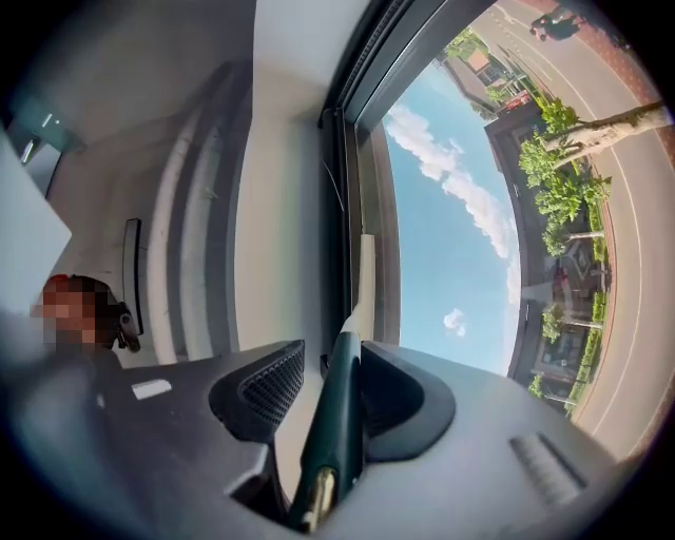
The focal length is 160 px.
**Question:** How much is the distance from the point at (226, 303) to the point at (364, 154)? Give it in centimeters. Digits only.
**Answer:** 71.7

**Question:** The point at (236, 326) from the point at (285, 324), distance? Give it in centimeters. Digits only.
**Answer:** 13.5

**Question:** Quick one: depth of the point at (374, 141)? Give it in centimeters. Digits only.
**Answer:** 41.9

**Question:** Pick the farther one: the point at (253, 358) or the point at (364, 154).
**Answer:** point at (364, 154)

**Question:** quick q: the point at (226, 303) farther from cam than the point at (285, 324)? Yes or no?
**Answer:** yes

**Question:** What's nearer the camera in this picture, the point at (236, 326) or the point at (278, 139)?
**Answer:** point at (236, 326)

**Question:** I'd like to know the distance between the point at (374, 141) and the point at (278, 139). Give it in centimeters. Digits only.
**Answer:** 31.4

